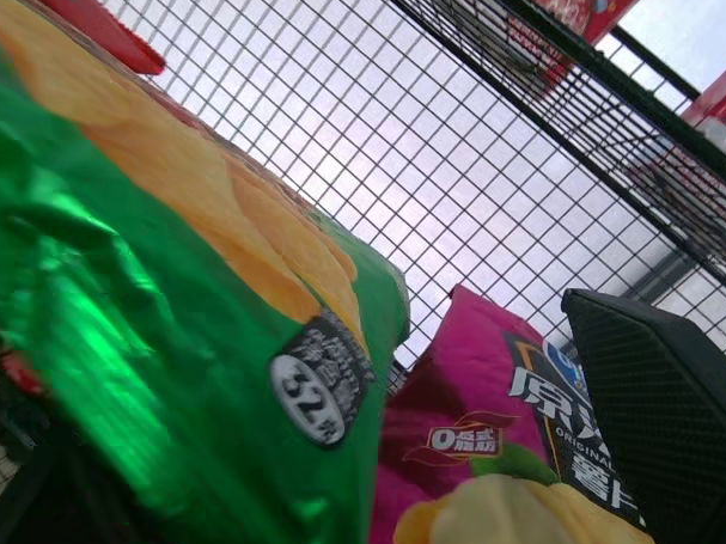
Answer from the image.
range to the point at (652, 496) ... 2.9 in
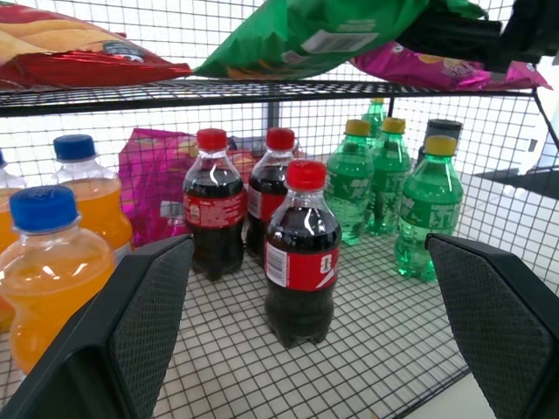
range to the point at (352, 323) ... 12.7 in
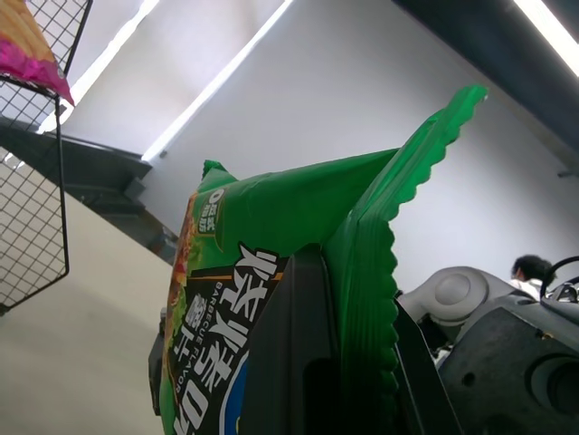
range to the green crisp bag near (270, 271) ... 4.4 in
